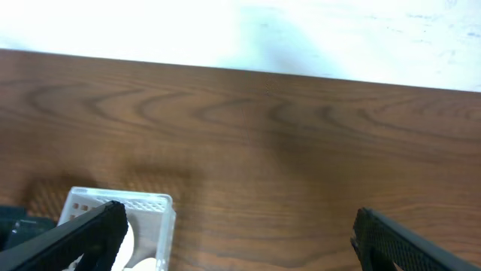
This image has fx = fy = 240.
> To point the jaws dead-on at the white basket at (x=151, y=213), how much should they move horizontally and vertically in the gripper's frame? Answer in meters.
Move the gripper 0.133 meters to the left and 0.190 meters down.
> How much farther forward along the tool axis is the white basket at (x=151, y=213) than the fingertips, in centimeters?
Approximately 21.2 centimeters.
